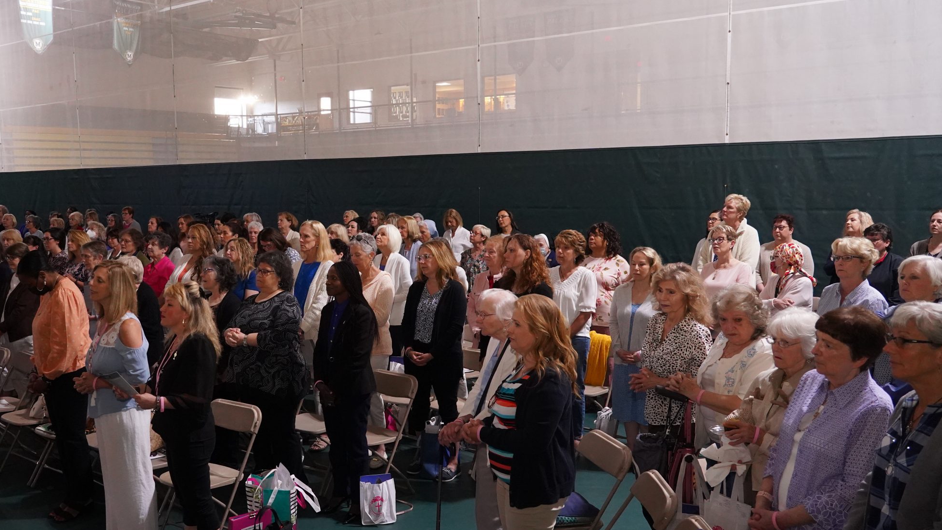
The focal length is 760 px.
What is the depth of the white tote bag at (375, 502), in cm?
467.6
